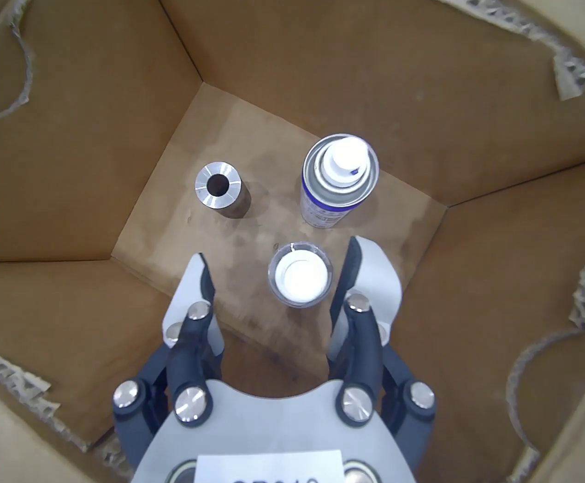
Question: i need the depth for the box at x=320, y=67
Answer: 146 millimetres.

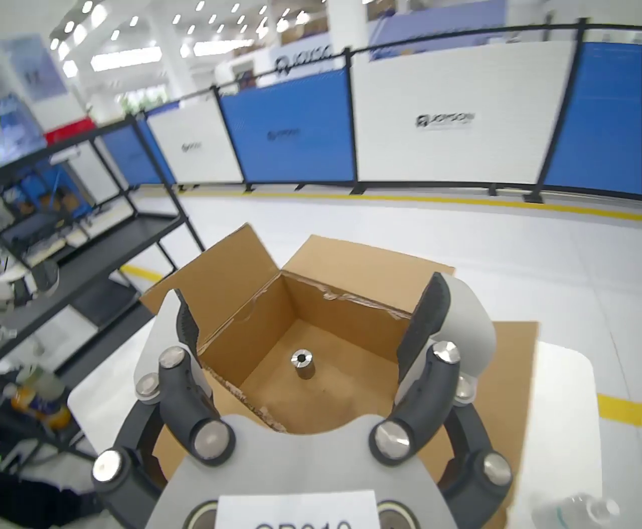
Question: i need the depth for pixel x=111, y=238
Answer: 890 millimetres.

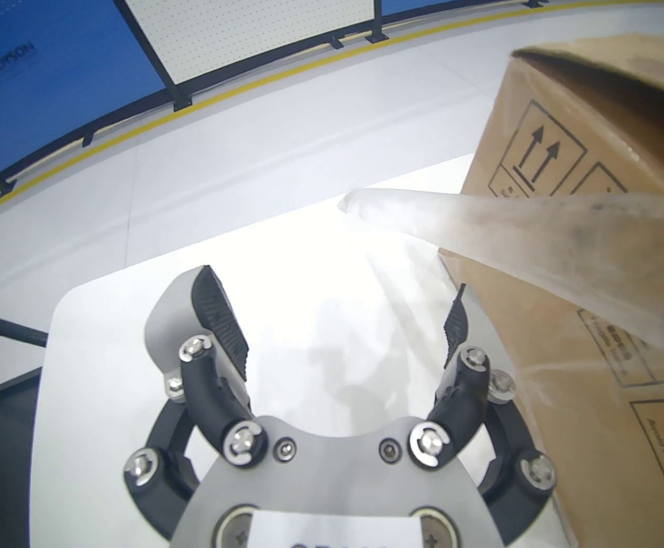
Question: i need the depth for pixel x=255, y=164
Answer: 1282 millimetres.

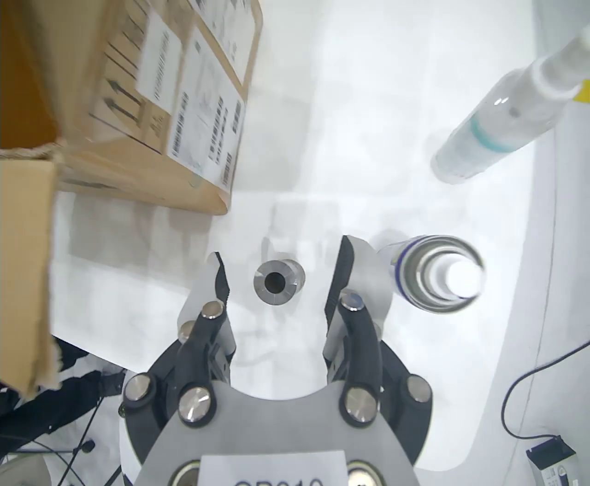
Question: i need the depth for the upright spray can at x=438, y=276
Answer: 105 millimetres.

